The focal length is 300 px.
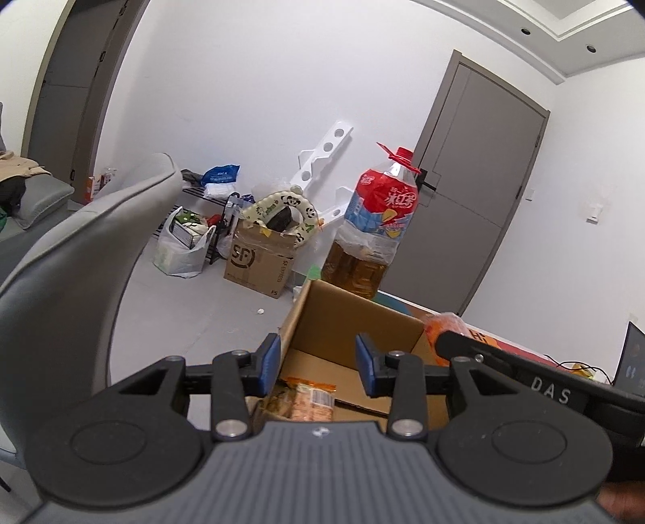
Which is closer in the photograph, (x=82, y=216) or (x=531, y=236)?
(x=82, y=216)

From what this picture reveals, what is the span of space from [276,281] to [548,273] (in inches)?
63.01

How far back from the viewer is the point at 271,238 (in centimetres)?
171.5

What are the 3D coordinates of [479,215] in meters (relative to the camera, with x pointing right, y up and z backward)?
(1.110, 0.375, -1.862)

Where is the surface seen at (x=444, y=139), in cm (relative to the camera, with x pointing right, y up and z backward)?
(82.0, 85.4, -172.6)

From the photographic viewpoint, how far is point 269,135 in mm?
1837

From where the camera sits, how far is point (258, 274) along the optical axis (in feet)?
5.920

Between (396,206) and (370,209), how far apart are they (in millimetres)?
46

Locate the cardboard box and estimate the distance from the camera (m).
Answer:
[346, 322], 0.341 m

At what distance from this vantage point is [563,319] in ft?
3.520

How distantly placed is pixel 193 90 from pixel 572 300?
2662 millimetres

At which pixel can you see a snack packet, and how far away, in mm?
(308, 398), 251 mm

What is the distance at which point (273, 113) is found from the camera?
5.844 ft

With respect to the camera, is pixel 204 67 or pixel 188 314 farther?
pixel 204 67

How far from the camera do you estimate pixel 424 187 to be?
1851mm

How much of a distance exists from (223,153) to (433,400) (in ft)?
6.741

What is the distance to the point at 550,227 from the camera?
4.471ft

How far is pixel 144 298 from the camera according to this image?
1.392 metres

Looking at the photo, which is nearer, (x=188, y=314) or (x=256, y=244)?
(x=188, y=314)
